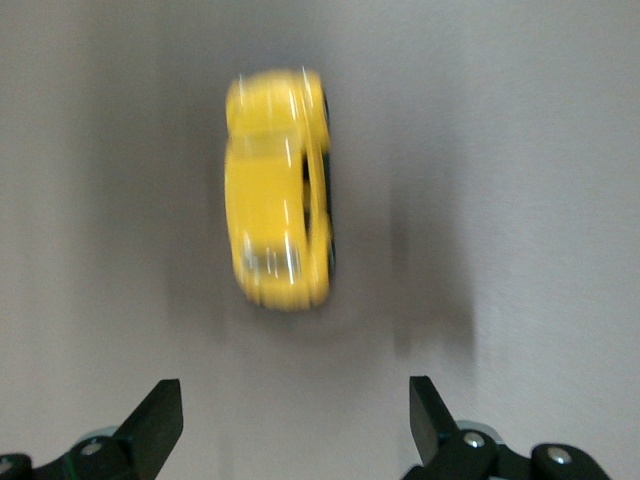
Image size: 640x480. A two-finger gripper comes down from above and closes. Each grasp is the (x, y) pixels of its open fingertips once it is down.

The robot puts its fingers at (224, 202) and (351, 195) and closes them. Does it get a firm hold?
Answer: Yes

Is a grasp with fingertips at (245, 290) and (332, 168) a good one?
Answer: No

